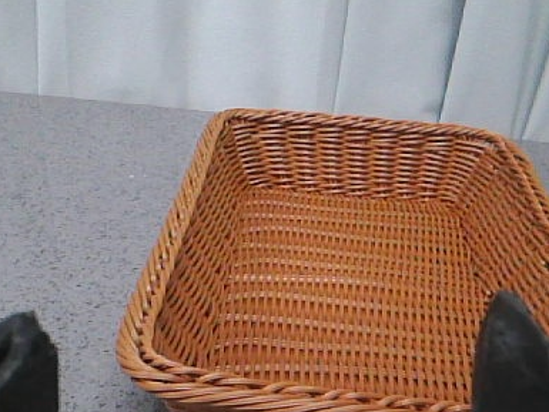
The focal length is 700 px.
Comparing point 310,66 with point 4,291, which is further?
point 310,66

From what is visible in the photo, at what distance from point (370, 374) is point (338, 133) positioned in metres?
0.243

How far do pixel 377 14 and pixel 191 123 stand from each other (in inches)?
8.49

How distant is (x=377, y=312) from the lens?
1.403 feet

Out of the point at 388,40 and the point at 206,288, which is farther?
the point at 388,40

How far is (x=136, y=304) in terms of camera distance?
1.046 feet

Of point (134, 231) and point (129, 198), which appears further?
point (129, 198)

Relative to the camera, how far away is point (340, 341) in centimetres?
40.0

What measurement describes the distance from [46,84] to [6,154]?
0.510 feet

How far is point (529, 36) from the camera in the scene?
0.706 metres

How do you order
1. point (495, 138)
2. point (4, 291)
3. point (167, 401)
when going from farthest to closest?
point (495, 138) → point (4, 291) → point (167, 401)

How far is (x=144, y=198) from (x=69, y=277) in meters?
0.124

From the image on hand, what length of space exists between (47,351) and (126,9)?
0.655 meters

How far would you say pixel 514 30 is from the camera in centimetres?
70.1

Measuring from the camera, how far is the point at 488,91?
0.734 metres

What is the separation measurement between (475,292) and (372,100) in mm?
334

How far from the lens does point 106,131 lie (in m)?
0.681

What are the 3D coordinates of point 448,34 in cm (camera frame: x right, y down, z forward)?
(17.6, -17.3, 70.9)

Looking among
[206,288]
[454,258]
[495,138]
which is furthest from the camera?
[495,138]

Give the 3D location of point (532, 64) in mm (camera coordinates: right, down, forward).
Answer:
(265, -145, 721)

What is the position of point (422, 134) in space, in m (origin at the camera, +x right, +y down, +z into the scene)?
(0.120, -0.058, 0.564)

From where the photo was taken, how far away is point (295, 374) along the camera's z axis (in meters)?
0.373

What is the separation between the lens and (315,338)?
15.76 inches
